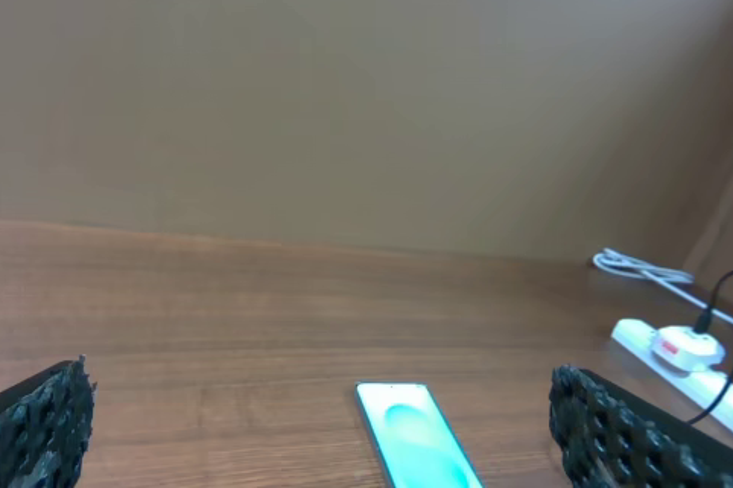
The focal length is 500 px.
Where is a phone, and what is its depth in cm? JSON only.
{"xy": [418, 449], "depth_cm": 37.1}
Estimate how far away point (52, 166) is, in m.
0.56
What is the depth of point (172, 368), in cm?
40.4
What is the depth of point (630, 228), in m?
0.90
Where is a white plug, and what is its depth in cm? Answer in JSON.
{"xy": [689, 350], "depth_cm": 54.2}
